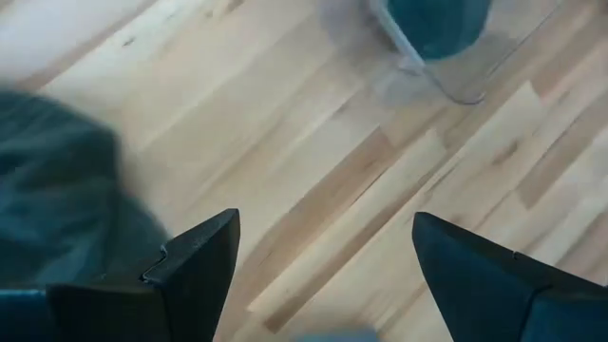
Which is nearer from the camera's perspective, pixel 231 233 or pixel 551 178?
pixel 231 233

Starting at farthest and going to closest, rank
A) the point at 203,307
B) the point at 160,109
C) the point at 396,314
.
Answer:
the point at 396,314, the point at 160,109, the point at 203,307

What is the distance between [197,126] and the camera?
29.1 centimetres

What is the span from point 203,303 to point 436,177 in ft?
1.095

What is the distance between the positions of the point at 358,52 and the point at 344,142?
0.096 metres

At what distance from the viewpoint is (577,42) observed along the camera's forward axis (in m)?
0.394

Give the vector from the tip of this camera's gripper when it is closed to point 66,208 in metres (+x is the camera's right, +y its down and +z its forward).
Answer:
(-0.178, 0.005, 0.104)

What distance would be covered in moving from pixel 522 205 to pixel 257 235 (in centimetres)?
33.7

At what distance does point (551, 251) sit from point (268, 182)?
0.393 metres

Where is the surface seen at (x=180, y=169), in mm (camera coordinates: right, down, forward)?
(-119, -4, 290)

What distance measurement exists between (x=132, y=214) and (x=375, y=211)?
242 mm

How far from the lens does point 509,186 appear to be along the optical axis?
0.384 metres

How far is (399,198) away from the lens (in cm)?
34.8

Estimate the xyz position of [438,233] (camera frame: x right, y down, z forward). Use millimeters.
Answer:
(39, 17, 89)

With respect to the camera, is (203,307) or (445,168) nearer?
(203,307)

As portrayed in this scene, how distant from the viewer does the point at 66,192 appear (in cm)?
21.2

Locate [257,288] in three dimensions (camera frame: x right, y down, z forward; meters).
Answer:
(-0.050, 0.118, 0.315)

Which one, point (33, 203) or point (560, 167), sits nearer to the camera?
point (33, 203)

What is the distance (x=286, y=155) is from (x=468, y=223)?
0.241 meters

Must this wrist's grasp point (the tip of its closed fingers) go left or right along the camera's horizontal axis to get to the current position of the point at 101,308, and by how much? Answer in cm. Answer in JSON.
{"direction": "left", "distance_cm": 3.9}

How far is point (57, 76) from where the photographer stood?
260 millimetres

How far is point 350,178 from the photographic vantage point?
1.090 feet

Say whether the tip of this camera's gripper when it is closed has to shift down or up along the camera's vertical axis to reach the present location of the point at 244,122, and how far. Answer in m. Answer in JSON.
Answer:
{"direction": "up", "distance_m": 0.070}

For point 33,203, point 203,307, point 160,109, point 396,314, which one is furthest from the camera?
point 396,314

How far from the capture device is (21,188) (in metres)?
0.195

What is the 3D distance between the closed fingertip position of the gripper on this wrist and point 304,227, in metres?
0.217

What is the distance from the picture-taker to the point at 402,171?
13.65 inches
